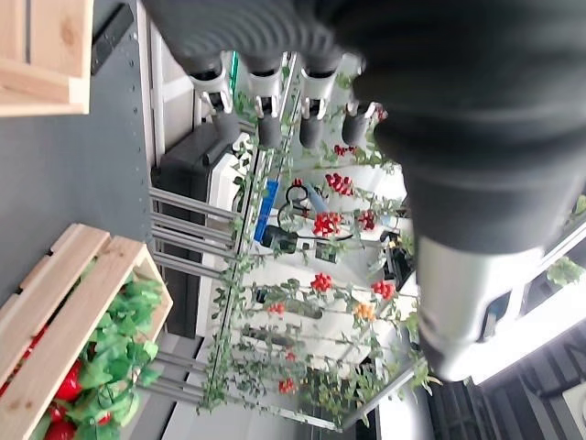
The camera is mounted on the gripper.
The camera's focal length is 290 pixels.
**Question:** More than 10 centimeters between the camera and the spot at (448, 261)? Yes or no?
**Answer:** no

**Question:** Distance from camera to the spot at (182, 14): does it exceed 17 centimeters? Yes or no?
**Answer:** no

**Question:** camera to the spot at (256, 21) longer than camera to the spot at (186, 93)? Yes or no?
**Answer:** no

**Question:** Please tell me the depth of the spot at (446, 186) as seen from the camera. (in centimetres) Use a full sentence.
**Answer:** The camera sees the spot at (446, 186) at a depth of 6.3 centimeters.

